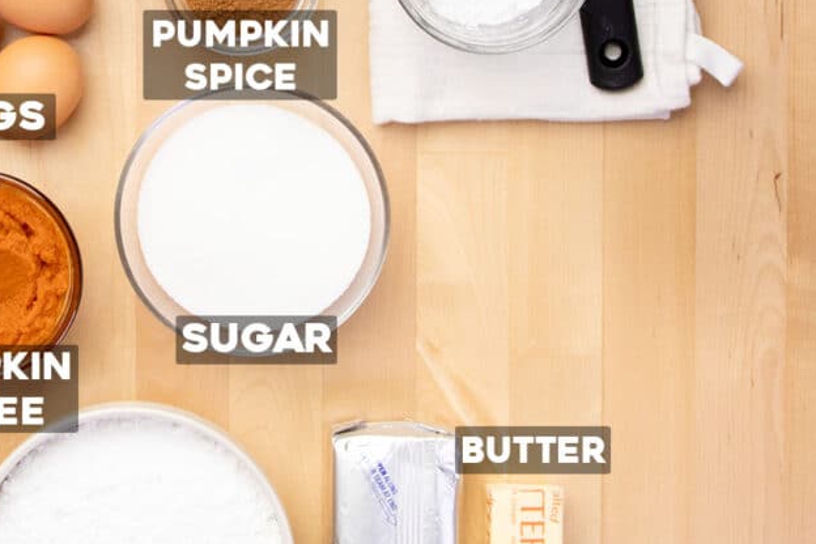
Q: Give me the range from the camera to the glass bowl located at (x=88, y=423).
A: 63 centimeters.
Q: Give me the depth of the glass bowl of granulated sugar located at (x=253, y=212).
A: 62 centimeters.
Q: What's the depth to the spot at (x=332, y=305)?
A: 64 centimeters.
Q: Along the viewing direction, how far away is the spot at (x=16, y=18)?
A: 63 centimeters.
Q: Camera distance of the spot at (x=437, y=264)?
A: 66 centimeters.
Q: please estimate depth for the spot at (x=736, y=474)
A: 67 centimeters.
